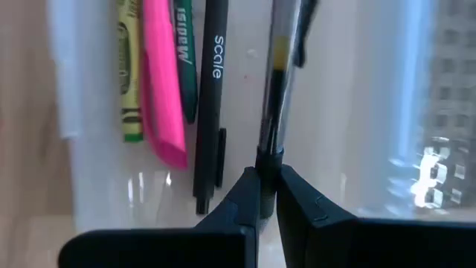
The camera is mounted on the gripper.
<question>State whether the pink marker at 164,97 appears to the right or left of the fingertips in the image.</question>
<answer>left</answer>
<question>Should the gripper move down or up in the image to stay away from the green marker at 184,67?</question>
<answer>down</answer>
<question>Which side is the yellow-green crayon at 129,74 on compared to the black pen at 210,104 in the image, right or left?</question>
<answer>left</answer>
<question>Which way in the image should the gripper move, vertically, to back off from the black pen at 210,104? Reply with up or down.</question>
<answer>down</answer>
